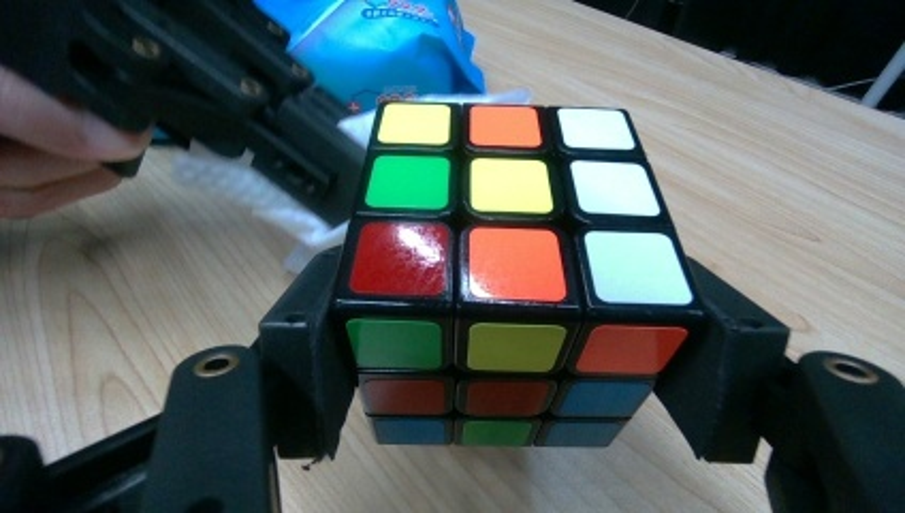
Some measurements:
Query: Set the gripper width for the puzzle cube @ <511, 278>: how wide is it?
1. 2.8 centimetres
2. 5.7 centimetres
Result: 2. 5.7 centimetres
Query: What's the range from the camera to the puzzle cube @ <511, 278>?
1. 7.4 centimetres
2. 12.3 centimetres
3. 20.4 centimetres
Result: 1. 7.4 centimetres
